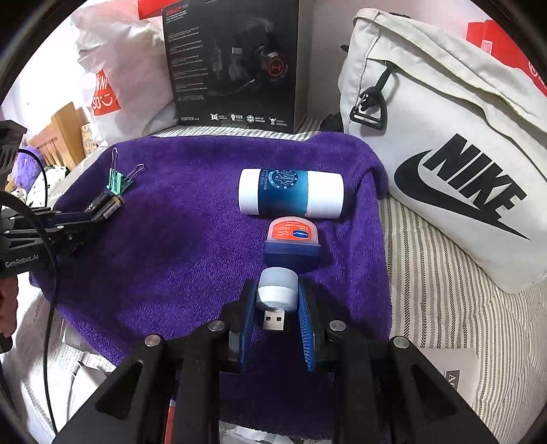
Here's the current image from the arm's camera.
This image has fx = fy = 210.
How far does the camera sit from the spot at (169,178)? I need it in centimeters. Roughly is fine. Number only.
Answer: 20
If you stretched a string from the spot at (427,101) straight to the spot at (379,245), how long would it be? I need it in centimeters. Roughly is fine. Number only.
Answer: 13
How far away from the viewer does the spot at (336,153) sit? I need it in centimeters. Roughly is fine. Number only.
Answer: 17
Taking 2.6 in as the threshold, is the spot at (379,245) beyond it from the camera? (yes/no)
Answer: yes
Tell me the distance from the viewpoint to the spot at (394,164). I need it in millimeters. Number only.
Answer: 158
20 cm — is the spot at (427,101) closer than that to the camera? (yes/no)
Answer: yes
